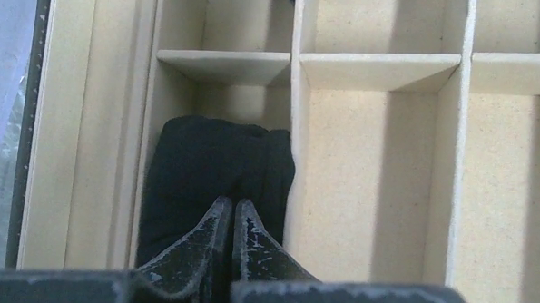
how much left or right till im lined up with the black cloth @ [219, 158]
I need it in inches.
Left 0.2 inches
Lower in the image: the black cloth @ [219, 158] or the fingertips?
The fingertips
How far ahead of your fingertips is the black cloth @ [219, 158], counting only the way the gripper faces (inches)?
0.4 inches
